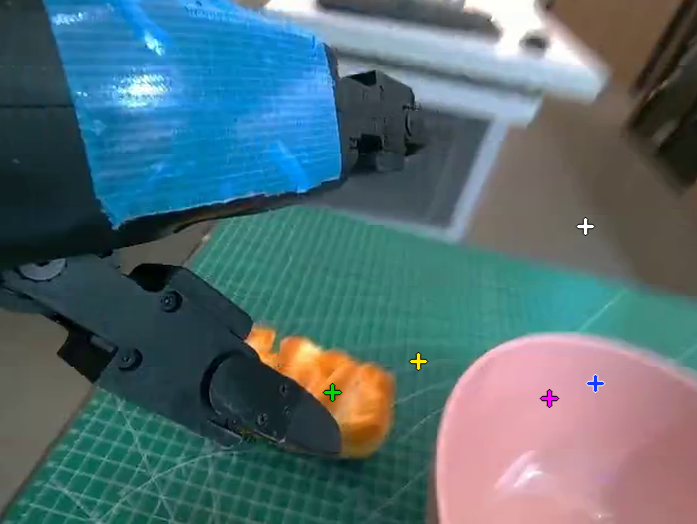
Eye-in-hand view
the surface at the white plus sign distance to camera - 166 cm.
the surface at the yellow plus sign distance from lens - 32 cm.
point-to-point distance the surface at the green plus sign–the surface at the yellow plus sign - 10 cm.
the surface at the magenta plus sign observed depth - 24 cm.
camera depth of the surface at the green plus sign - 24 cm.
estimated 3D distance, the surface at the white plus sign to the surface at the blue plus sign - 163 cm.
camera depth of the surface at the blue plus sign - 24 cm.
